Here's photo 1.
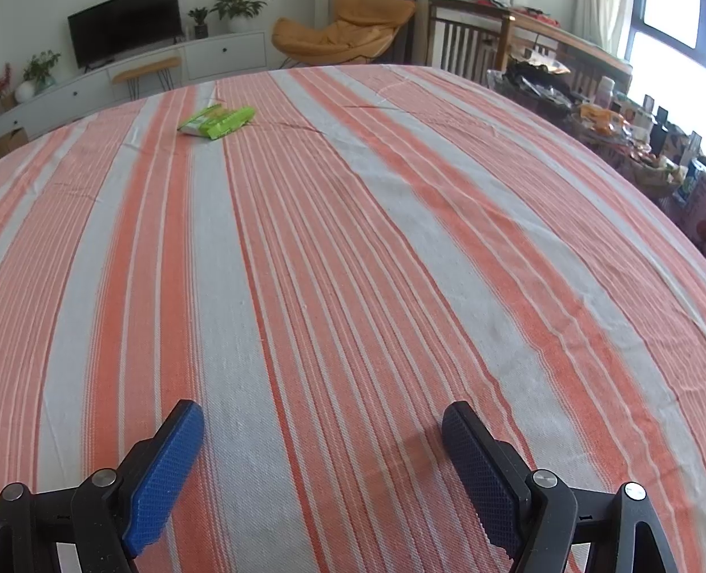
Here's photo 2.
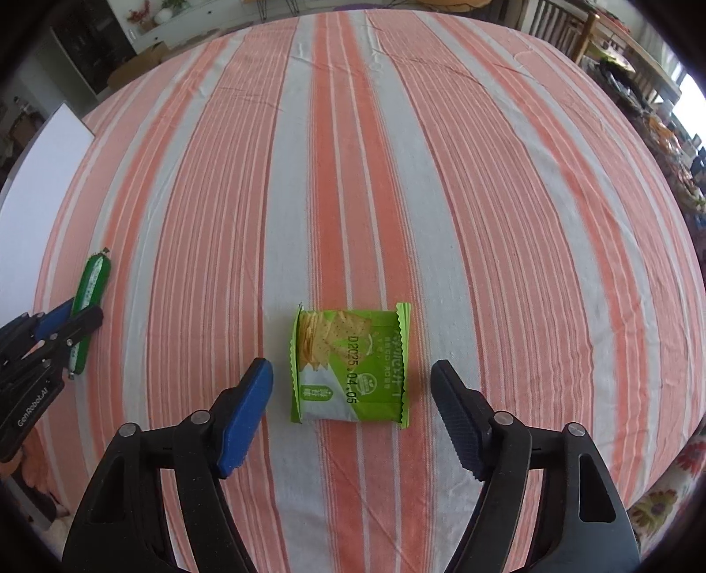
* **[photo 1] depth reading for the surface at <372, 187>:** 0.218 m
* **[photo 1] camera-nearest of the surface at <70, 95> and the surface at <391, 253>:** the surface at <391, 253>
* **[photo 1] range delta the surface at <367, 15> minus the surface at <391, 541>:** 1.661 m
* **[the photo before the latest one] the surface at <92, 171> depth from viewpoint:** 0.246 m
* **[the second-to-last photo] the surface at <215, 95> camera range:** 0.379 m
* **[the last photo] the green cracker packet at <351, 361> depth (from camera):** 0.111 m
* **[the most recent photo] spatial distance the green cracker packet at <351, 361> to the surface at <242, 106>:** 0.228 m
